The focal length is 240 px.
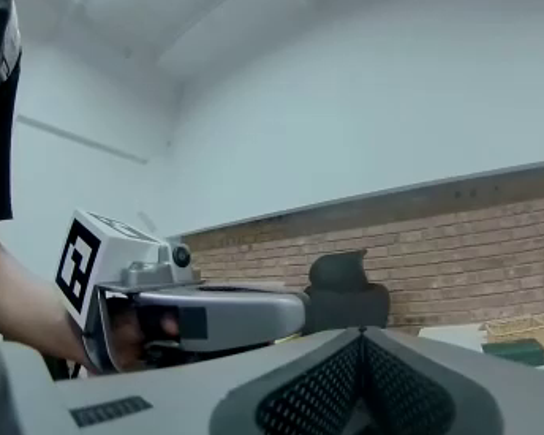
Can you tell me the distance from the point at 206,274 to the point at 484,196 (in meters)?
2.033

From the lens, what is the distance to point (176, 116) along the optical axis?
8.672 ft

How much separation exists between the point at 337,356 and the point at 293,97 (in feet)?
5.368

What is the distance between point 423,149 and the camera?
2.937 feet

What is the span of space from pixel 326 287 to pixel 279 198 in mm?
602

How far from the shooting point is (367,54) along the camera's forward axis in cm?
116.9

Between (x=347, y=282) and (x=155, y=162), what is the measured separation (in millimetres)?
2263

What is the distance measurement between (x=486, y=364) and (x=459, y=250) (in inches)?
42.94

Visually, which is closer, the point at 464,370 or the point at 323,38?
the point at 464,370

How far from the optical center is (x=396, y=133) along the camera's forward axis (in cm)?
99.3

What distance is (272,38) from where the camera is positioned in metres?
1.798

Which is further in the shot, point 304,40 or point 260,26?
point 260,26

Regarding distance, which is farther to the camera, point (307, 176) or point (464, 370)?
point (307, 176)

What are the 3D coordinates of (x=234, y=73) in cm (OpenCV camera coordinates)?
(-39.3, -124.3, 202.9)

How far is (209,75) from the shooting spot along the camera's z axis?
2.354 metres

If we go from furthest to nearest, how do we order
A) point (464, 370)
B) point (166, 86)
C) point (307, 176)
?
point (166, 86) > point (307, 176) > point (464, 370)

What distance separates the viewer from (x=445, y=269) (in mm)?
868

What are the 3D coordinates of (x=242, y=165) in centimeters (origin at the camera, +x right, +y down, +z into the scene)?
(-20.7, -35.3, 169.6)

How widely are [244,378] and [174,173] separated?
2531 millimetres

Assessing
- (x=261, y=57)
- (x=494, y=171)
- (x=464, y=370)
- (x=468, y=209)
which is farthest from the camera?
(x=261, y=57)

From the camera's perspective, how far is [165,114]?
8.397ft

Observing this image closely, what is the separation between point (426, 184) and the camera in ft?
2.943

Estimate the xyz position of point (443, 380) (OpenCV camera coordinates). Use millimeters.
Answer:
(47, 51, 50)
